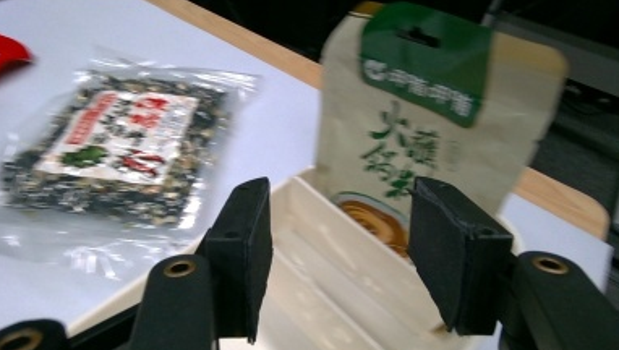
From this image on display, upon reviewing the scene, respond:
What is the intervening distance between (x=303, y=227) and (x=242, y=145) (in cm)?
12.3

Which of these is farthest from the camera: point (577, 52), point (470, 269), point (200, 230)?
point (577, 52)

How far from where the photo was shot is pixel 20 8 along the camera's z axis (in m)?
0.489

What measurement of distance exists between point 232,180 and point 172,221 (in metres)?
0.065

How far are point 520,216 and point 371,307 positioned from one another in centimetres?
17.5

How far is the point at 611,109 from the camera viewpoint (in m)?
1.626

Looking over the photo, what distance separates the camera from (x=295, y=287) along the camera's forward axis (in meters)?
0.214

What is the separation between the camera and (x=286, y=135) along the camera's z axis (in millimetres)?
359

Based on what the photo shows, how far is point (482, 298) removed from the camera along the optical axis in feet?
0.239

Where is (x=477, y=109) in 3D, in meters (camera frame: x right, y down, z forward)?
(0.075, -0.029, 0.158)

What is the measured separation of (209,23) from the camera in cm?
54.5

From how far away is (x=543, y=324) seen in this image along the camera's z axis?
54 mm

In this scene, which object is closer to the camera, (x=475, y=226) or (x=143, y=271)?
(x=475, y=226)

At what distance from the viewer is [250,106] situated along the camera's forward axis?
0.384 meters

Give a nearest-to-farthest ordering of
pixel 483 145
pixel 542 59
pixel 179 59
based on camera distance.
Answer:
1. pixel 542 59
2. pixel 483 145
3. pixel 179 59

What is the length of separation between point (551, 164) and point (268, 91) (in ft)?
4.577

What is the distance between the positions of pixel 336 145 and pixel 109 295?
7.16 inches

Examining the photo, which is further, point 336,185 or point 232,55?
point 232,55

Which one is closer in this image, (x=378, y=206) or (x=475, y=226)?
(x=475, y=226)

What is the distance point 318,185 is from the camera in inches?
9.97

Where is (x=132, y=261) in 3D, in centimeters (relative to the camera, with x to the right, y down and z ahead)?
(-12.7, 6.2, 25.1)

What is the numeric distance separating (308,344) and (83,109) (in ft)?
0.974

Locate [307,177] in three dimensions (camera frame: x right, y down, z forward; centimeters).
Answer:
(-0.2, 0.2, 25.6)
